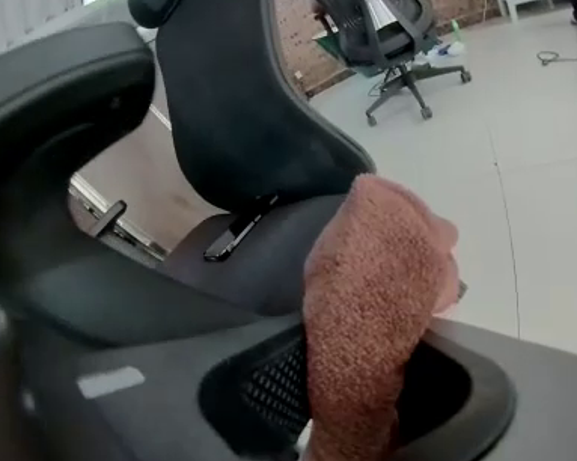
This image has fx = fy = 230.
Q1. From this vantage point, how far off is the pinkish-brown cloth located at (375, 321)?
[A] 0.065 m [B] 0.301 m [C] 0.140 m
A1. [A] 0.065 m

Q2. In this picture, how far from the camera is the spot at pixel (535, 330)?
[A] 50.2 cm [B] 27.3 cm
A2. [B] 27.3 cm

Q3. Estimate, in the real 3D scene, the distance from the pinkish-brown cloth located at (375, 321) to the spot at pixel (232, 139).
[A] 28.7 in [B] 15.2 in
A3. [B] 15.2 in

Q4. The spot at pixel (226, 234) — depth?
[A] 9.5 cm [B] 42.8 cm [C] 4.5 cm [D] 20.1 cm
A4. [B] 42.8 cm

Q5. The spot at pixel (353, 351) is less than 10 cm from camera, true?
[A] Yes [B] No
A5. [A] Yes

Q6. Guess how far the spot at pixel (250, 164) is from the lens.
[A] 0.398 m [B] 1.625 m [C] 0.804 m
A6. [A] 0.398 m

